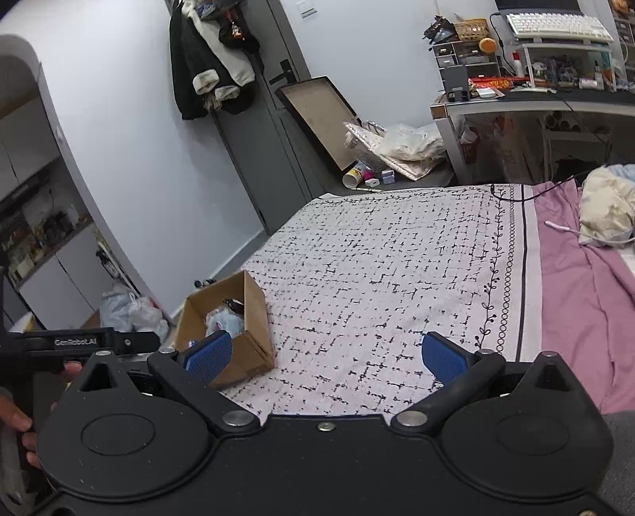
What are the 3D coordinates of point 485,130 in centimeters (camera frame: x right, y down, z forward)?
(57.7, -47.3, 88.2)

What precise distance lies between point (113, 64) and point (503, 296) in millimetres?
1890

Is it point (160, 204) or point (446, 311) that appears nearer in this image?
point (446, 311)

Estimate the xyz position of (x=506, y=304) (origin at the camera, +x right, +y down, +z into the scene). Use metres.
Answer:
(0.272, 0.064, 0.385)

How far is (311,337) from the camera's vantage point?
0.491 meters

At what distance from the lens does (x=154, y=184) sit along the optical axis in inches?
54.41

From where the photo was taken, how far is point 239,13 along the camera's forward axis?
3.489 feet

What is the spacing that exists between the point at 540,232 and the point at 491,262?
16.6 centimetres

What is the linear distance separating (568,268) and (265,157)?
1.620 metres

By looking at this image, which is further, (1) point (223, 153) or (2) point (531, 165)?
(1) point (223, 153)

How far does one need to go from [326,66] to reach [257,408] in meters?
1.332

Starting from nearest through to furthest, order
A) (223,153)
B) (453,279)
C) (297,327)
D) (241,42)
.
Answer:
(453,279), (297,327), (241,42), (223,153)

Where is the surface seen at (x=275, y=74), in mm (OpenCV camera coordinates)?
(-253, -942, 1266)

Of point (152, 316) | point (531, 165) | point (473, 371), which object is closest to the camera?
point (473, 371)

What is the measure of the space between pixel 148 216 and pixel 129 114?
583mm

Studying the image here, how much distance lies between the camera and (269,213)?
1961 millimetres

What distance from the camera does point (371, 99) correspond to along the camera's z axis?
45.50 inches

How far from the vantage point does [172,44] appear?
1.164 metres

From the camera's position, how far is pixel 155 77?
1237mm

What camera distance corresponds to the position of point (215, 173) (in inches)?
67.16

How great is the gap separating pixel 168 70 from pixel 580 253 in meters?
1.980

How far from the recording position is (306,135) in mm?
1030

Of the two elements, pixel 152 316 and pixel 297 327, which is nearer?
pixel 297 327
